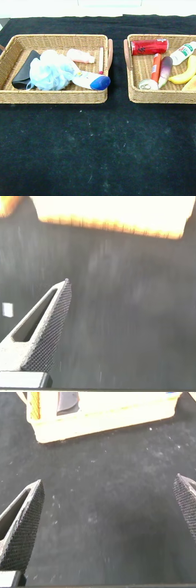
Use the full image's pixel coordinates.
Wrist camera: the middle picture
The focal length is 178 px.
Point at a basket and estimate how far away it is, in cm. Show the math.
Pixel: (111, 218)
Endpoints: (39, 217), (188, 217)
Size in the image = 188 - 39 = 149 px
Physical size ≈ 38.4 cm
Distance = focal length × physical size / size in the image = 178 × 38.4 / 149 = 45.9 cm
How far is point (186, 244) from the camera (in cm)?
43.7
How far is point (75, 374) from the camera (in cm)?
28.4
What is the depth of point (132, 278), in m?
0.381
